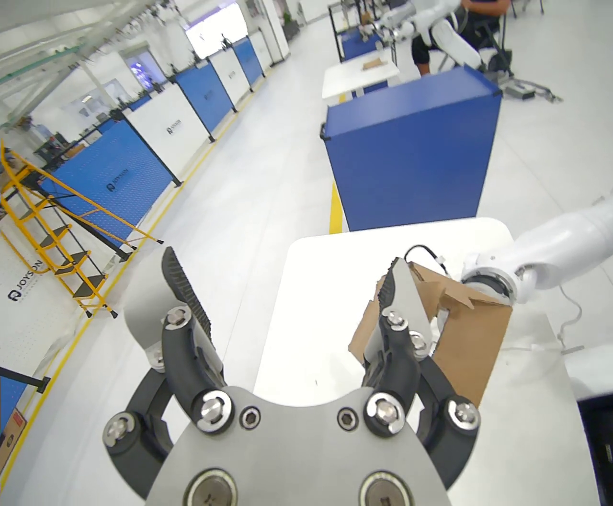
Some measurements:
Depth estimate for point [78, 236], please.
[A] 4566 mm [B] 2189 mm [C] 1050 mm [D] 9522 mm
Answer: B
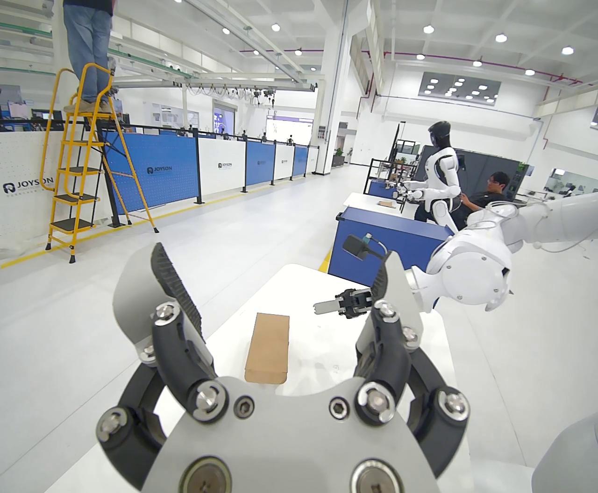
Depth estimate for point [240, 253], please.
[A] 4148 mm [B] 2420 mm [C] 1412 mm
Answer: B
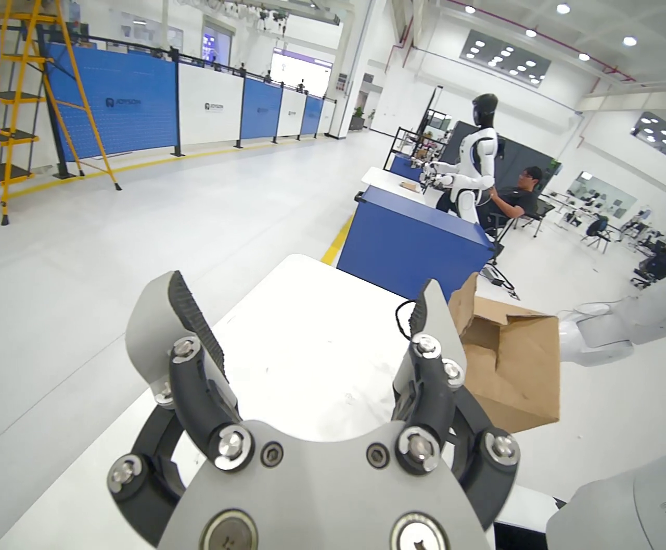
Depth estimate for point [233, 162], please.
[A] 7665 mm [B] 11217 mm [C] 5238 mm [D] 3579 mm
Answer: D
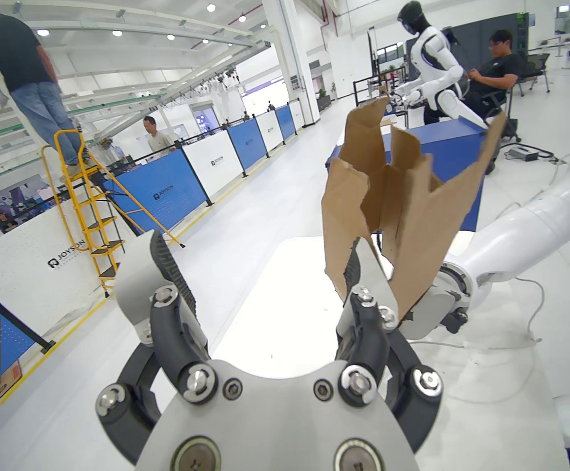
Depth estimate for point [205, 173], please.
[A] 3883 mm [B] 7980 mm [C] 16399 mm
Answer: A
